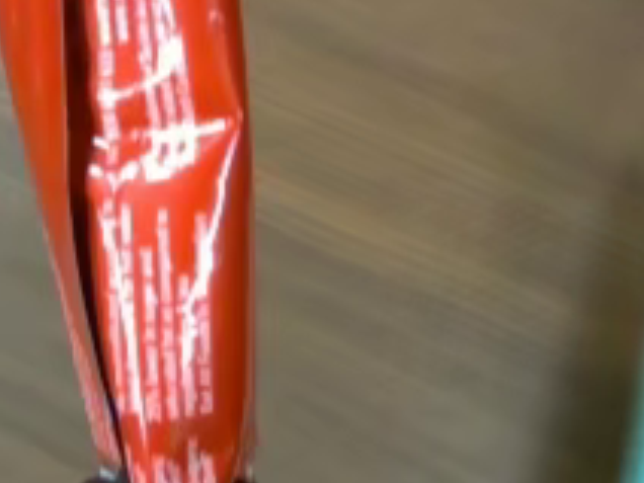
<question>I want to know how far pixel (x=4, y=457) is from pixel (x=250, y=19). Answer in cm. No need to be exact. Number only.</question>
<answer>14</answer>
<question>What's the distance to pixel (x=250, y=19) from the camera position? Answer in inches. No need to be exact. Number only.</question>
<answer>11</answer>
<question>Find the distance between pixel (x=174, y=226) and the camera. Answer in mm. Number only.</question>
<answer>78</answer>
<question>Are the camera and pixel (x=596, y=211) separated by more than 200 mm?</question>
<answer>Yes</answer>
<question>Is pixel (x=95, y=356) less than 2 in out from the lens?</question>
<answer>No</answer>
